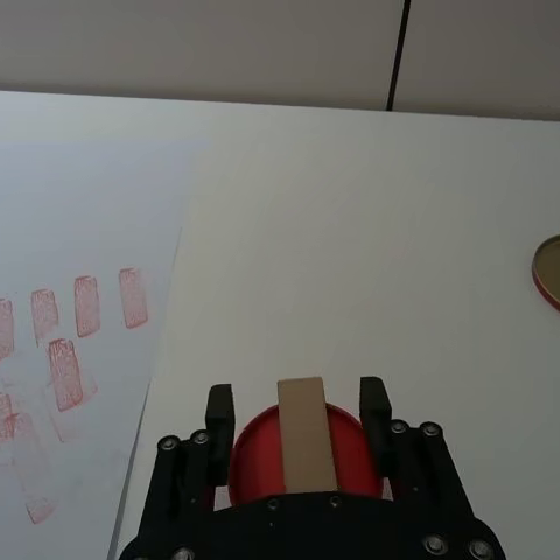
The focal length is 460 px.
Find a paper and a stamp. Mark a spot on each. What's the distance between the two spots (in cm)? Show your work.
Paper: pixel (42, 235), depth ~ 28.5 cm
Stamp: pixel (307, 434), depth ~ 15.6 cm
Difference in the image plane ~ 17.8 cm
Depth difference = 28.5 - 15.6 = 12.9 cm
Straight-line distance = sqrt(difference in the image plane**2 + depth difference**2) = sqrt(17.8**2 + 12.9**2) = 22.0 cm
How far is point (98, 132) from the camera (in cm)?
34.6
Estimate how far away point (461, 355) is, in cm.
23.1
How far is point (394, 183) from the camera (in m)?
0.310
